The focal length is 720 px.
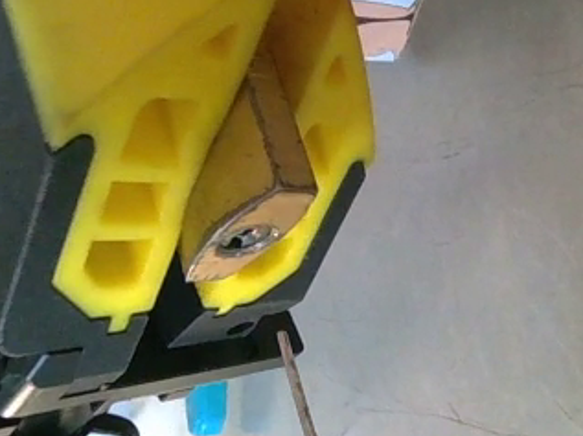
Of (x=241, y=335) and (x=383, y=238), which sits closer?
(x=241, y=335)

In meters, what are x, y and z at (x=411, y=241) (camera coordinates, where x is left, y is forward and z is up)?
(-0.041, 0.242, -0.008)

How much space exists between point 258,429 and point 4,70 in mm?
297

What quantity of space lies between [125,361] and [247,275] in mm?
27

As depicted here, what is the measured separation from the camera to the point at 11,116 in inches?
4.09

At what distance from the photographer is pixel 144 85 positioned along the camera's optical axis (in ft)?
0.32

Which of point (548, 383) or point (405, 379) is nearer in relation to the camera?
point (548, 383)

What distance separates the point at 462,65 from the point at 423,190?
42 mm

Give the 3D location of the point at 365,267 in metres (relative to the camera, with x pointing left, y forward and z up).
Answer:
(-0.028, 0.272, -0.019)

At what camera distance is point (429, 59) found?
0.24m

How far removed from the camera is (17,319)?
0.11m

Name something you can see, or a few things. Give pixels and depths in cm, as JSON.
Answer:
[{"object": "small brass padlock", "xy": [245, 197], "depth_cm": 10.5}]

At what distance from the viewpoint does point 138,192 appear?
0.11 m

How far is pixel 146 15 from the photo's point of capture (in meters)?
0.10

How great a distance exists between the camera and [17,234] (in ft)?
0.34

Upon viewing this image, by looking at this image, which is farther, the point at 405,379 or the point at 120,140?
the point at 405,379

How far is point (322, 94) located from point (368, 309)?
0.530ft

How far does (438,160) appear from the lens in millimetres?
230
